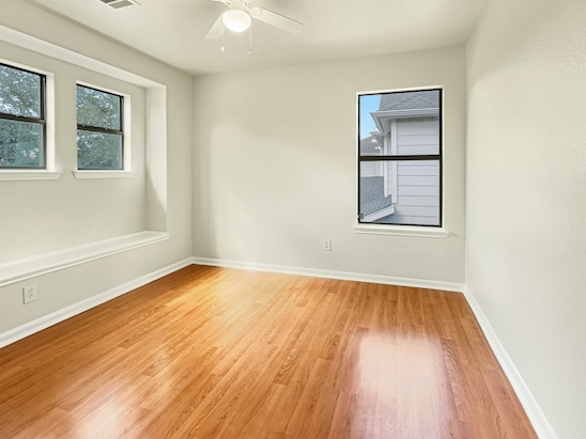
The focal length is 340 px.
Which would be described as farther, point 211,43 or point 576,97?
point 211,43

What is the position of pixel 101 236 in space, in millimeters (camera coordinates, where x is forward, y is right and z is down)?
(3758, -2075, 190)

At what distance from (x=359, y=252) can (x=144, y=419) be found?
2738mm

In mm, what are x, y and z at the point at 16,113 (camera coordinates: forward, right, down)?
(2955, -2305, -883)

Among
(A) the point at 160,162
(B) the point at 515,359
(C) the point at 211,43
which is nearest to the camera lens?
(B) the point at 515,359

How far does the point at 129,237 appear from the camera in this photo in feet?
13.3

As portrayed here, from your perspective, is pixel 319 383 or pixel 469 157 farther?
pixel 469 157

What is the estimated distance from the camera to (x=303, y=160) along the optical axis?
406 centimetres

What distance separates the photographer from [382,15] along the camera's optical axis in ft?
9.09

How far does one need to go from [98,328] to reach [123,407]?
1.18 metres

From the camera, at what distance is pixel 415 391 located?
73.5 inches

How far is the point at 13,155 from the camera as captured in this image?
2.95m

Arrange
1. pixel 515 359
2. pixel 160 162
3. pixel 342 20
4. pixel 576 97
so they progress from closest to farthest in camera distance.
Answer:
pixel 576 97, pixel 515 359, pixel 342 20, pixel 160 162

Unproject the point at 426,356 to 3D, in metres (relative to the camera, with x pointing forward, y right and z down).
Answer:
(2.23, 0.91, 0.94)

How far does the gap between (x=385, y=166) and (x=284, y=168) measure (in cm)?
121

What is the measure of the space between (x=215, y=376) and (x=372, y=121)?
10.2 feet

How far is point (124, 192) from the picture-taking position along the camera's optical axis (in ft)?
13.3

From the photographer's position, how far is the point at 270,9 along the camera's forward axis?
8.93ft

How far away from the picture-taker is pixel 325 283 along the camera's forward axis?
12.5ft

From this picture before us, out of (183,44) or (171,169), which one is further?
(171,169)

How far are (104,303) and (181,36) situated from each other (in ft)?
8.67

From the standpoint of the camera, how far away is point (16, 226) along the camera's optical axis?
9.55 feet

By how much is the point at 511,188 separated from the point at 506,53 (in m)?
0.86
